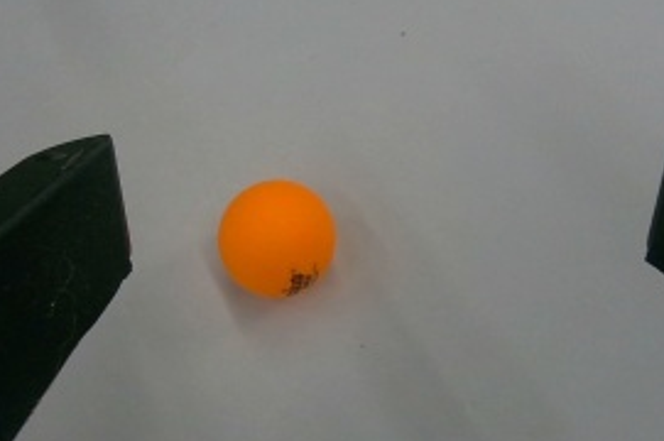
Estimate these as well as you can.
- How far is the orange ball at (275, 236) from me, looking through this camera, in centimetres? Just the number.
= 17.0
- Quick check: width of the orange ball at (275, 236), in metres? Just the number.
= 0.037
